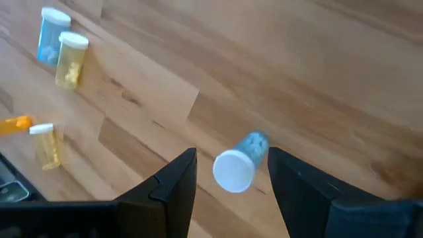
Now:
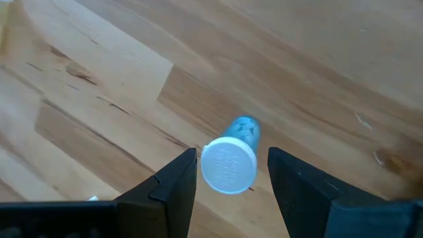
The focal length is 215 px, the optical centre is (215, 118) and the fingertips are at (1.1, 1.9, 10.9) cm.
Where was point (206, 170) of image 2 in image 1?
[217, 173]
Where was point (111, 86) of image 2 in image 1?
[153, 108]
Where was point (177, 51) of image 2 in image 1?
[203, 81]
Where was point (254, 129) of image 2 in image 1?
[263, 143]
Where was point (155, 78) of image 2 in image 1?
[186, 101]
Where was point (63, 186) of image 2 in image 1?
[117, 184]
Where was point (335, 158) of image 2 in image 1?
[334, 169]
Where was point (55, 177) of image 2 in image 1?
[111, 177]
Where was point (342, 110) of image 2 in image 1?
[338, 127]
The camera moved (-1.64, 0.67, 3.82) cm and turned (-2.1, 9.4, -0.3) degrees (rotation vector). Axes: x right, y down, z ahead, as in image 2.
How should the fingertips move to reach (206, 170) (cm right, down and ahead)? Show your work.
Same point in image 1: (217, 173)
Lens distortion: small
Corrected for the turn = (217, 173) rotated by (2.1, -9.4, 0.3) degrees = (181, 165)
Disparity in x = 181 - 206 = -25 px
Pixels from centre = 181 - 215 = -34 px
Depth = (focal length * move right - pixels from centre * move ahead) / disparity = (215 * (-1.64) - (-34) * 3.82) / (-25) = (-352.6 - (-129.88)) / (-25) = -222.72 / (-25) = 8.9 cm
Right of the camera = (x - centre x) * depth / focal length = (206 - 215) * 8.9 / 215 = -0.4 cm
Down from the camera = (y - centre y) * depth / focal length = (170 - 118) * 8.9 / 215 = 2.2 cm
From the fingertips = (right, down, depth) - fingertips = (-0.4, 2.2, 8.9) - (1.1, 1.9, 10.9) = (-1.5, 0.3, -2.0) cm
Between the fingers? yes
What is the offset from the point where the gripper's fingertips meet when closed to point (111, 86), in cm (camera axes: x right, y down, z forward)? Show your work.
Same point in image 1: (153, 108)
Lens distortion: small
Corrected for the turn = (153, 108) rotated by (2.1, -9.4, 0.3) degrees = (112, 99)
Disparity in y = 99 - 86 = 13 px
Pixels from centre = 99 - 118 = -19 px
Depth = (focal length * move down - pixels from centre * move ahead) / disparity = (215 * 0.67 - (-19) * 3.82) / 13 = (144.05 - (-72.58)) / 13 = 216.63 / 13 = 16.7 cm
Right of the camera = (x - centre x) * depth / focal length = (111 - 215) * 16.7 / 215 = -8.1 cm
Down from the camera = (y - centre y) * depth / focal length = (86 - 118) * 16.7 / 215 = -2.5 cm
From the fingertips = (right, down, depth) - fingertips = (-8.1, -2.5, 16.7) - (1.1, 1.9, 10.9) = (-9.2, -4.4, 5.8) cm
Between the fingers? no
